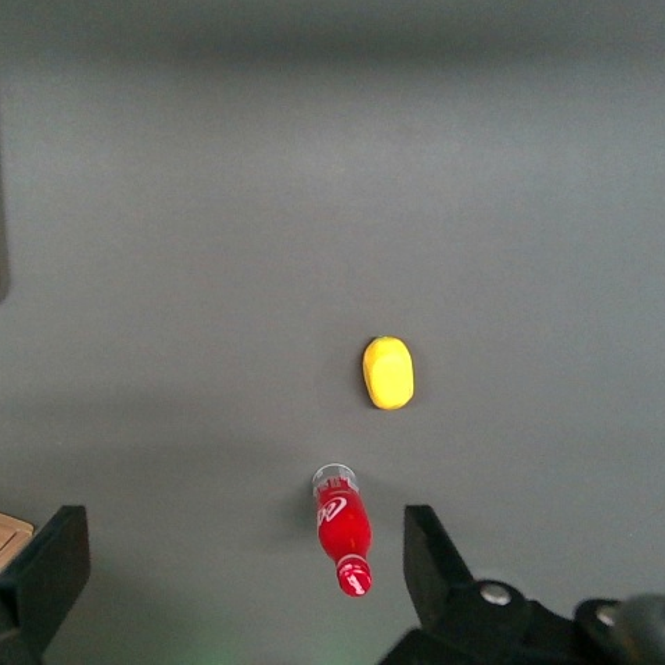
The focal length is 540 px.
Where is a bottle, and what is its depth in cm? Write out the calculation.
Position in the image: (342, 522)
Edge pixels: (319, 538), (369, 522)
Size in pixels = √((369 − 319)² + (538 − 522)²) = 52 px
Real size ≈ 5.1 cm
Depth = focal length × real size / size in pixels = 540 × 5.1 / 52 = 53.0 cm
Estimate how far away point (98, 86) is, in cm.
55.3
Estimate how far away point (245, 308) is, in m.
0.595
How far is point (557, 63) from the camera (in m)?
0.553
